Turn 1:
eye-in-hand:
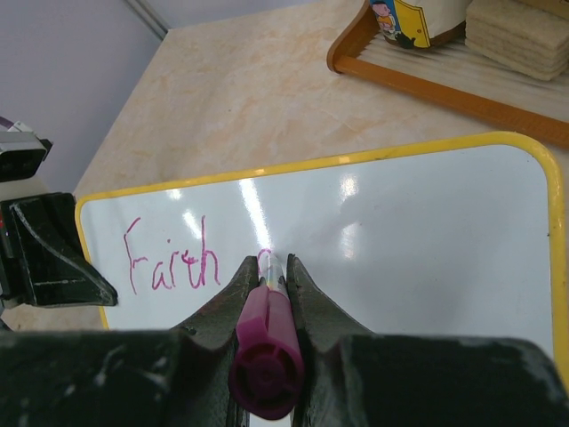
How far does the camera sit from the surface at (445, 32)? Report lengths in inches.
~14.8 inches
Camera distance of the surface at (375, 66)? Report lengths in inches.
~16.8 inches
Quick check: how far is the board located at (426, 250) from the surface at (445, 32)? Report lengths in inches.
~12.3 inches
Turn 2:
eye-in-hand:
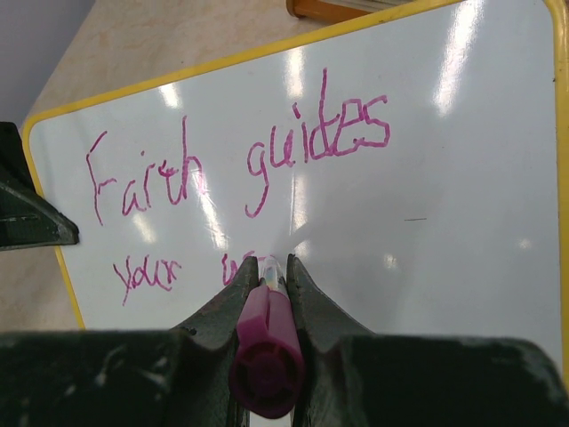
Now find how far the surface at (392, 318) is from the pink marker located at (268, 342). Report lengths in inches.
~5.9 inches
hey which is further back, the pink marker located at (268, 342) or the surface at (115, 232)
The surface at (115, 232)
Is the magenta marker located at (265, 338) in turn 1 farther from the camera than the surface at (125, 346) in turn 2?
Yes
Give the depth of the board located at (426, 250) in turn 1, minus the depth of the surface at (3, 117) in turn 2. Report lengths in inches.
-18.8 inches
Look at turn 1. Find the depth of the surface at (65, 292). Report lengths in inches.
~12.9 inches
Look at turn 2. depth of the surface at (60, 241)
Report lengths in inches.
~10.7 inches
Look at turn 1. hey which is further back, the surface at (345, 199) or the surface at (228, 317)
The surface at (345, 199)
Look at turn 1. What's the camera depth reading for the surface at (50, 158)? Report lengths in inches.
~27.8 inches
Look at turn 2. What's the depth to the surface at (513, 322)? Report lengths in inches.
~7.2 inches
